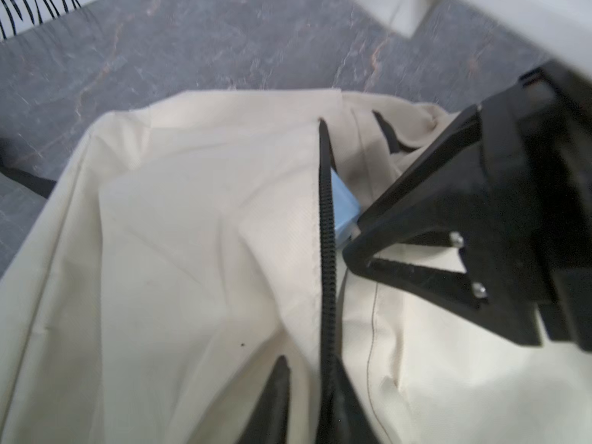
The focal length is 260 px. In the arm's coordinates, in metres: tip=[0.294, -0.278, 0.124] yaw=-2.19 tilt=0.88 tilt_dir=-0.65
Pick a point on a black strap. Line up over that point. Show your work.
Black strap: pixel (38, 185)
Spot straight below the gripper: (309, 363)
Offset right in the picture ≈ -0.250 m
Offset up in the picture ≈ 0.132 m
Picture right, in the arm's axes = (cos(yaw), sin(yaw)) = (cos(-2.19), sin(-2.19)) = (-0.580, -0.814)
Picture up, in the arm's axes = (-sin(yaw), cos(yaw)) = (0.814, -0.580)
Move = offset right × picture right + offset up × picture up = -0.250 × (-0.580, -0.814) + 0.132 × (0.814, -0.580) = (0.252, 0.127) m
New position = tip + move = (0.294, -0.278) + (0.252, 0.127) = (0.546, -0.151) m
Length of the move = √(0.252² + 0.127²) = 0.282 m
Lined up to begin with (within 0.02 m)? 0.282 ≥ 0.02, so no
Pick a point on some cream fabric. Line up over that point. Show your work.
Cream fabric: pixel (157, 293)
Spot straight below the gripper: (309, 363)
Offset right in the picture ≈ -0.084 m
Offset up in the picture ≈ 0.030 m
Picture right, in the arm's axes = (cos(yaw), sin(yaw)) = (cos(-2.19), sin(-2.19)) = (-0.580, -0.814)
Picture up, in the arm's axes = (-sin(yaw), cos(yaw)) = (0.814, -0.580)
Move = offset right × picture right + offset up × picture up = -0.084 × (-0.580, -0.814) + 0.030 × (0.814, -0.580) = (0.073, 0.051) m
New position = tip + move = (0.294, -0.278) + (0.073, 0.051) = (0.367, -0.227) m
Length of the move = √(0.073² + 0.051²) = 0.089 m
Lined up to begin with (within 0.02 m)? 0.089 ≥ 0.02, so no
